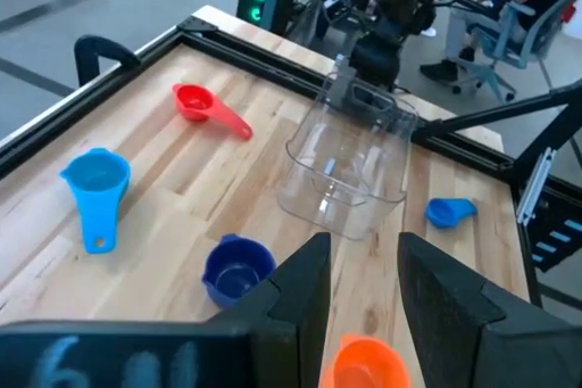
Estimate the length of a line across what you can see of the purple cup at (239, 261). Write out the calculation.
True size ≈ 7.8 cm
Endpoints: (208, 293), (258, 243)
Apparent size = √((258 - 208)² + (293 - 243)²) = 71 px
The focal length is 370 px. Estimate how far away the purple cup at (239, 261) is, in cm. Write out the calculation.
Distance from the camera = focal length × true size / apparent size = 370 × 7.8 / 71 = 40.6 cm
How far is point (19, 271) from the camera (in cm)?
37.1
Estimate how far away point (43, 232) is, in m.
0.402
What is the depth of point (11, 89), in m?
1.570
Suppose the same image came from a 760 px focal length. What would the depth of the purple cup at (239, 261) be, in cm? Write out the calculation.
Distance from the camera = focal length × true size / apparent size = 760 × 7.8 / 71 = 83.5 cm
